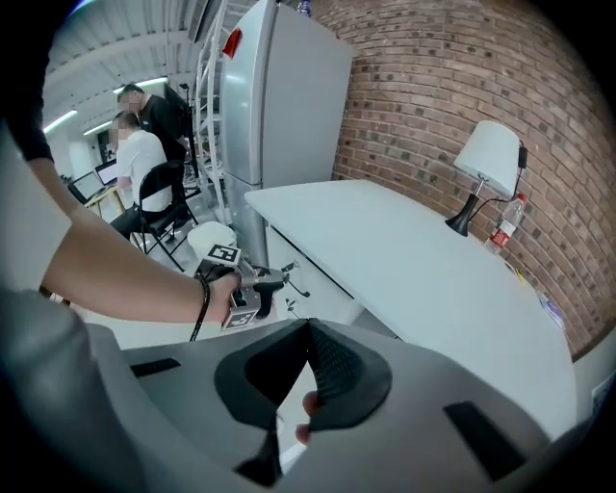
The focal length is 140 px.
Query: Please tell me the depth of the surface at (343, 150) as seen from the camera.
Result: 31.6 inches
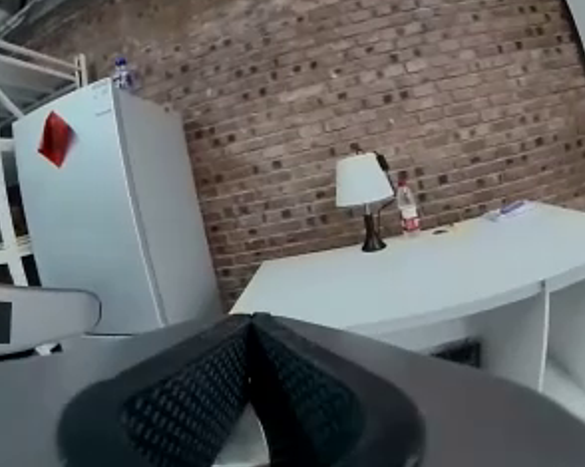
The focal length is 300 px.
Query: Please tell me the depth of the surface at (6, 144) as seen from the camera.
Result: 32.8 inches
